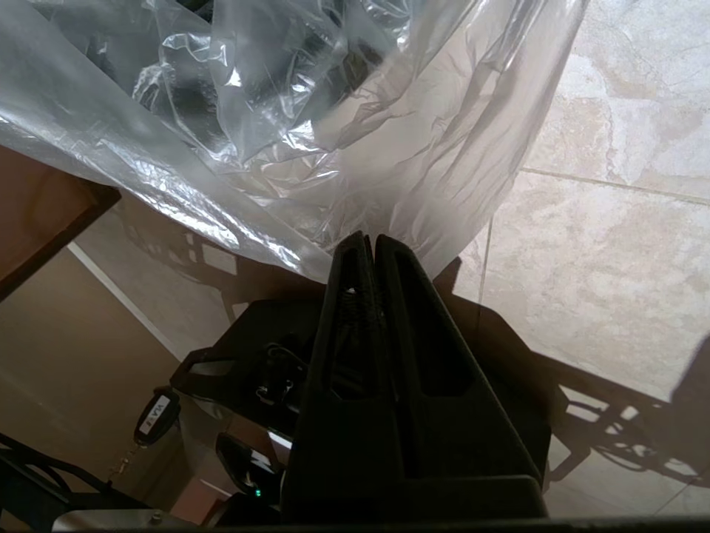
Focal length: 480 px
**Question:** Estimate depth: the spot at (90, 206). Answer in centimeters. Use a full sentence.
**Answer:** Measured from the camera, the spot at (90, 206) is 76.1 centimeters away.

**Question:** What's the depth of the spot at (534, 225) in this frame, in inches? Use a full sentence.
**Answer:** Relative to the camera, the spot at (534, 225) sits at a depth of 18.4 inches.

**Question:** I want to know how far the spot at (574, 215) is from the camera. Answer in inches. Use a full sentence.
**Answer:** The camera is separated from the spot at (574, 215) by 17.3 inches.

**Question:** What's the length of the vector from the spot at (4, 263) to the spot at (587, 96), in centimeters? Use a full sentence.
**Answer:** The actual distance between the spot at (4, 263) and the spot at (587, 96) is close to 74.8 centimeters.

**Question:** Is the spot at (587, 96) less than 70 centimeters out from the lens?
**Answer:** Yes

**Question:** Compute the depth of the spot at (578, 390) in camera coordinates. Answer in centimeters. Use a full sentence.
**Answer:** From the lens, the spot at (578, 390) is about 61.5 centimeters away.

